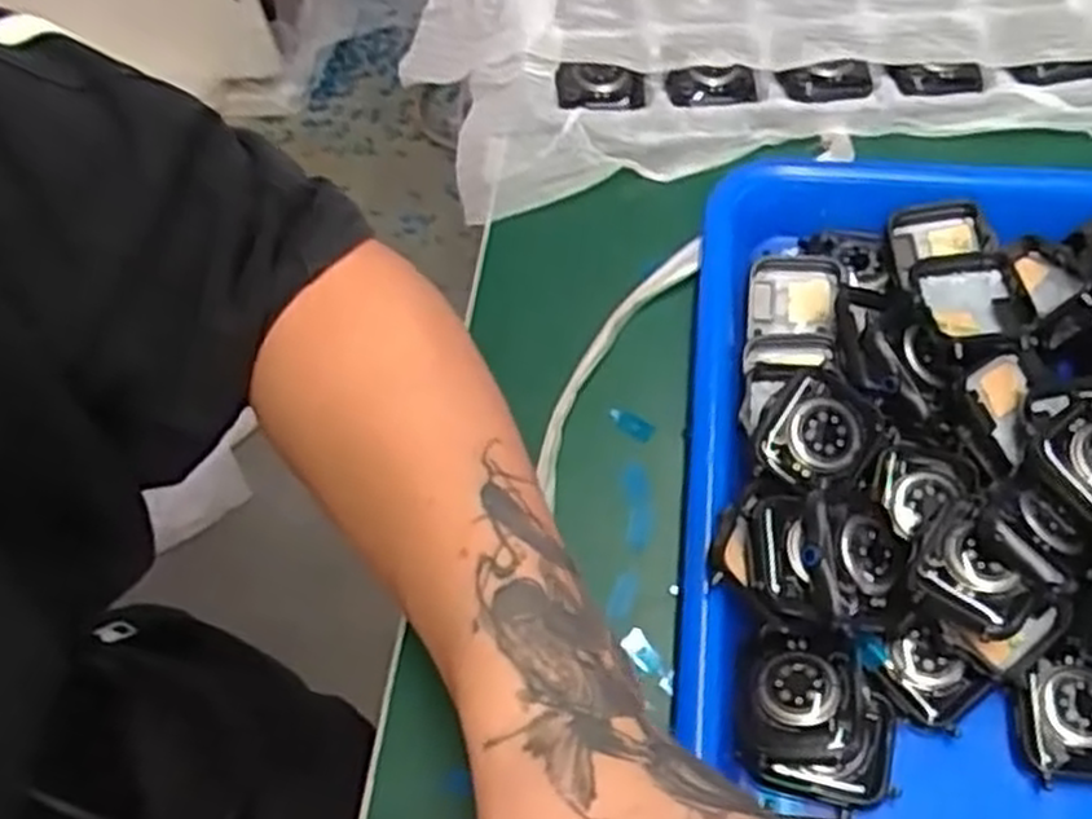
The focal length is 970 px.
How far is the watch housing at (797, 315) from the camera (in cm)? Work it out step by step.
Edges: (791, 256), (791, 368)
Real size ~ 4.1 cm
Size in the image = 368 - 256 = 112 px
Depth = focal length * real size / size in the image = 970 * 4.1 / 112 = 35.5 cm
